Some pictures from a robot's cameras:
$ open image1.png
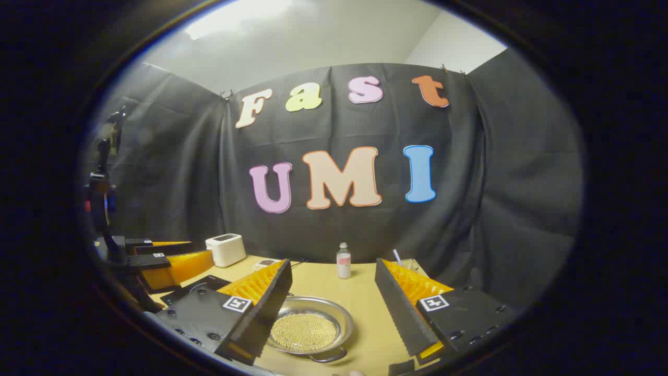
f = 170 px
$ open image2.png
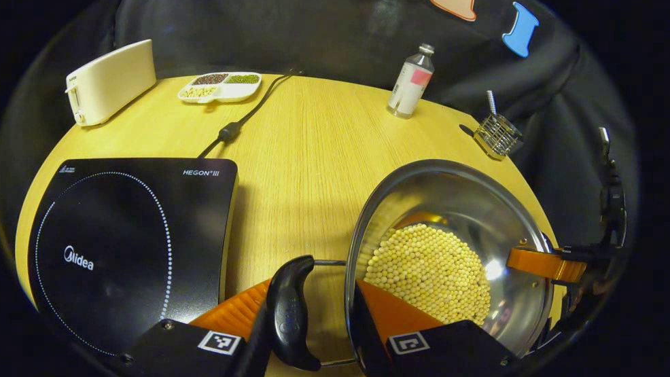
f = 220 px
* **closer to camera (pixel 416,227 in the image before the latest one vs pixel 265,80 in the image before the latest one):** pixel 416,227 in the image before the latest one
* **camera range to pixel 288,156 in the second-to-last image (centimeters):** 87.1
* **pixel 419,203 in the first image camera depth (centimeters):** 76.4
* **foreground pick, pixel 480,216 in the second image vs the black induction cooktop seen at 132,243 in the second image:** black induction cooktop seen at 132,243 in the second image
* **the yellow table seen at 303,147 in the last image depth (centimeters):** 28.2
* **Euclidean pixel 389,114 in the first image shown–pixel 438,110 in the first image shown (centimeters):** 30.3
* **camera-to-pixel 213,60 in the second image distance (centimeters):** 40.2
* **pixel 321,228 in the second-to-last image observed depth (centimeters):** 86.4
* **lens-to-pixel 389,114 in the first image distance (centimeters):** 75.9
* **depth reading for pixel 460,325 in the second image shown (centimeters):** 6.4
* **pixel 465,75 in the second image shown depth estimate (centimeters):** 47.4
